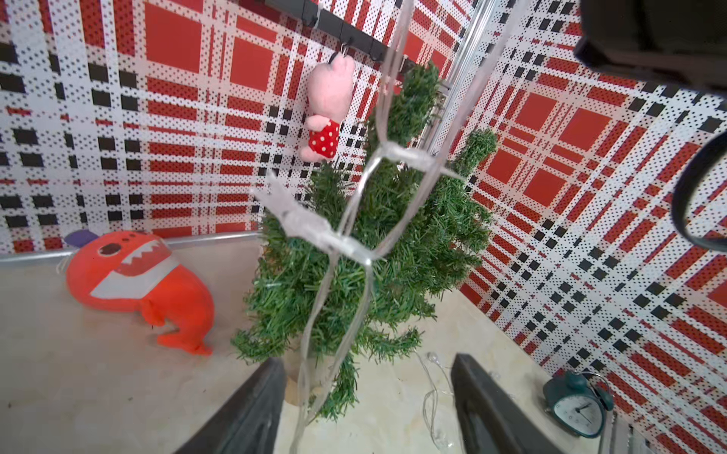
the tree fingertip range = 35.0 cm
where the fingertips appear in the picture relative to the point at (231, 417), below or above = above
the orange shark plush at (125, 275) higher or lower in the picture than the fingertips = higher
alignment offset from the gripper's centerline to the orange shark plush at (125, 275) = left: 32.0 cm, then down: 12.0 cm
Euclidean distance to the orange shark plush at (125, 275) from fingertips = 40.1 cm
